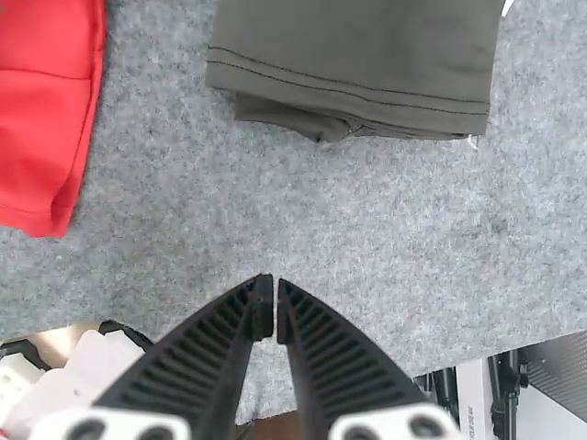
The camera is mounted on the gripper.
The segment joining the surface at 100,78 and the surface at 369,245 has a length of 18.5 cm.
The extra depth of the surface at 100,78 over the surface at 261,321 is 10.0 cm.
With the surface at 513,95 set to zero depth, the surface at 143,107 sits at -4.3 cm.
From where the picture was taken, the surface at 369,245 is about 27.5 cm away.
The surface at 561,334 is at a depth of 32.3 cm.
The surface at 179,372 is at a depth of 8.9 cm.
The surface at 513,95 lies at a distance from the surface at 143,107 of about 23.3 cm.
